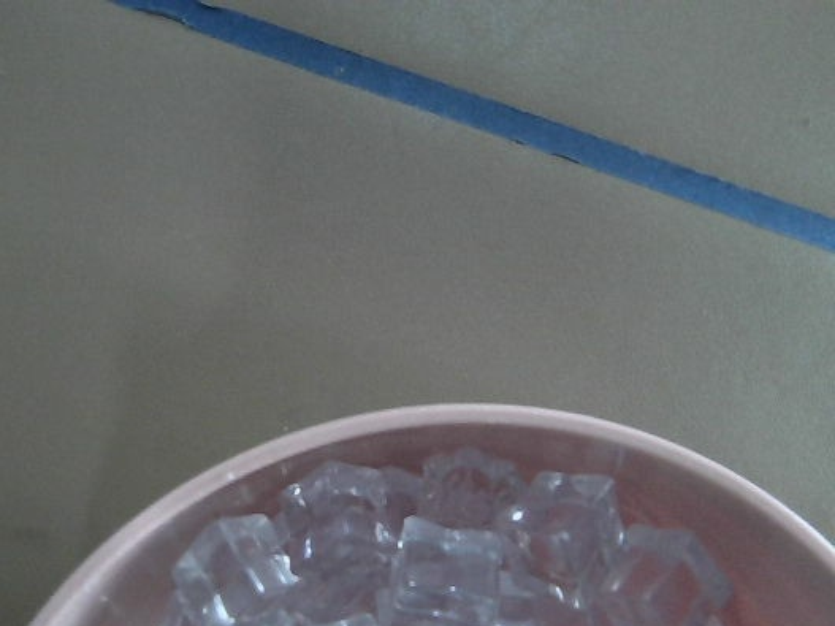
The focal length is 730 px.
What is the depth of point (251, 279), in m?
0.234
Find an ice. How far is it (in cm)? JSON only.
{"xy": [661, 593], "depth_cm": 17.8}
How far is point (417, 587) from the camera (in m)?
0.180
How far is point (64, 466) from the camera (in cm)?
23.4
